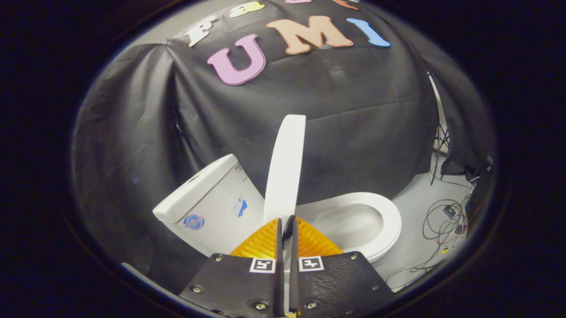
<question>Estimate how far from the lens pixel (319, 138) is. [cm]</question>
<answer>68.9 centimetres.</answer>
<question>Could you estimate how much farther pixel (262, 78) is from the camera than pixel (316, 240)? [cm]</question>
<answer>49.1 centimetres.</answer>
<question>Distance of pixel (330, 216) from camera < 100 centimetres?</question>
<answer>Yep.</answer>
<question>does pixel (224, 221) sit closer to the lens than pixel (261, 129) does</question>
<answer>Yep.</answer>
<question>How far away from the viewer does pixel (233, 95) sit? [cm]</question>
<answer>64.6 centimetres.</answer>
